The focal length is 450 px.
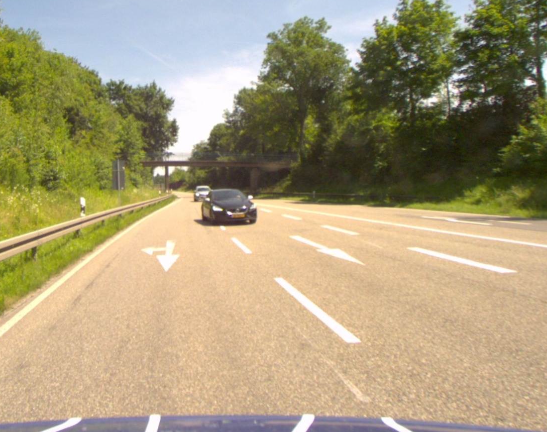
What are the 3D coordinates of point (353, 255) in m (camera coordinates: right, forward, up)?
(1.58, 10.98, -0.86)

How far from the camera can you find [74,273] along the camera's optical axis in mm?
8434

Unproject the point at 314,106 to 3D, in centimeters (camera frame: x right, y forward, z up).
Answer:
(395, 5506, 1279)

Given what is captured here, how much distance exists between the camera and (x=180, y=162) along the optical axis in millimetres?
67830

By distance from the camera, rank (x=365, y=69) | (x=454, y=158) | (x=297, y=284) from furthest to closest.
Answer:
1. (x=365, y=69)
2. (x=454, y=158)
3. (x=297, y=284)

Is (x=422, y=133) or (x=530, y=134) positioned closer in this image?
(x=530, y=134)

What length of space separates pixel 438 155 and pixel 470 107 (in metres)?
3.74

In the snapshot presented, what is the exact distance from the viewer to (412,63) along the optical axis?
38.5 metres

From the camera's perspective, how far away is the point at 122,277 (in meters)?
8.21

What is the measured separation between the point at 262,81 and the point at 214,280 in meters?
49.9

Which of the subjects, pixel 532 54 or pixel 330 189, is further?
pixel 330 189

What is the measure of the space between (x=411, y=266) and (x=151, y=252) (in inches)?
233

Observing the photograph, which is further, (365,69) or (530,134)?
(365,69)

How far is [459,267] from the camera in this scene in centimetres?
953

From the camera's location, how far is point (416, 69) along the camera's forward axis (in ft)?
120

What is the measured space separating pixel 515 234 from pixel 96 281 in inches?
468

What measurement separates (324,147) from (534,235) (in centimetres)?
4307

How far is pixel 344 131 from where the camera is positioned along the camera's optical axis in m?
46.4

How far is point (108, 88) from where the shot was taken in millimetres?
73139

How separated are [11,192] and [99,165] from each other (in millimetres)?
20547

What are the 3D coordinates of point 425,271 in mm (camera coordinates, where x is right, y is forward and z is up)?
(2480, 9046, -962)

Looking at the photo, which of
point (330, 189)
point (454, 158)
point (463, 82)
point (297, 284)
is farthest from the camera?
point (330, 189)

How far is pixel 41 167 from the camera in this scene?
73.5 ft
